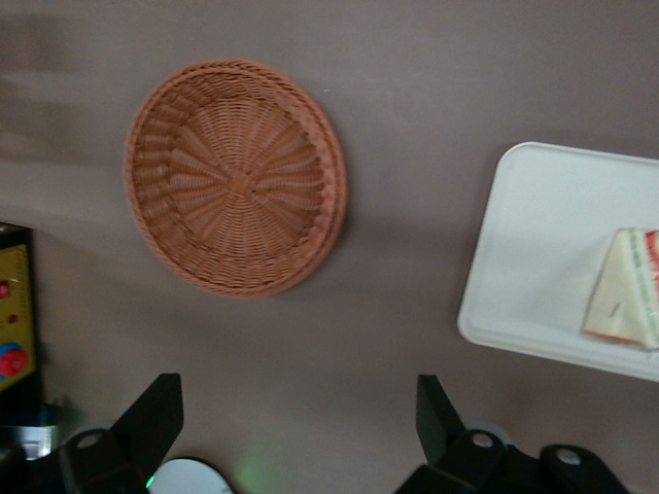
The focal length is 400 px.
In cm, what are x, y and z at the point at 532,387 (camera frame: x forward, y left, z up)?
(55.1, -27.8, -18.8)

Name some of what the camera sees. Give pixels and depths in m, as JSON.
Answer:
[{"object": "basket", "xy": [237, 175], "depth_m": 0.525}, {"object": "tray", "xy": [535, 248], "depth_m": 0.501}, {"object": "sandwich", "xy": [623, 292], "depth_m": 0.495}]

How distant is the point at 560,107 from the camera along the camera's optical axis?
459 mm

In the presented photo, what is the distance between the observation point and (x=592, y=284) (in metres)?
0.500

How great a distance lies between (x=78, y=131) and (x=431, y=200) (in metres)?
0.511

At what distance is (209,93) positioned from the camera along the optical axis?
49.6 centimetres

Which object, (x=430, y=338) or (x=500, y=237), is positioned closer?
(x=500, y=237)

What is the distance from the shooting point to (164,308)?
24.69 inches

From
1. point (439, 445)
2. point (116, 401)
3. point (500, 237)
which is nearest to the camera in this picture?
point (439, 445)

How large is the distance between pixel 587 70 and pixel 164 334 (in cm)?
67.9

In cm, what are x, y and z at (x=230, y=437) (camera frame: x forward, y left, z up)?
(67.0, 17.2, -31.3)

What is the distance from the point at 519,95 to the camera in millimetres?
463

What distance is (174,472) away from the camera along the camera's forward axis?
659mm

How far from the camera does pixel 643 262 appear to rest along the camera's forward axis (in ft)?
1.581

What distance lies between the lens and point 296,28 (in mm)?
487

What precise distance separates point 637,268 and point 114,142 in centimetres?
71.3

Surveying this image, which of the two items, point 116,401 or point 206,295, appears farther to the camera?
point 116,401

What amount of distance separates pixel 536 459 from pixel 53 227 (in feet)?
2.378
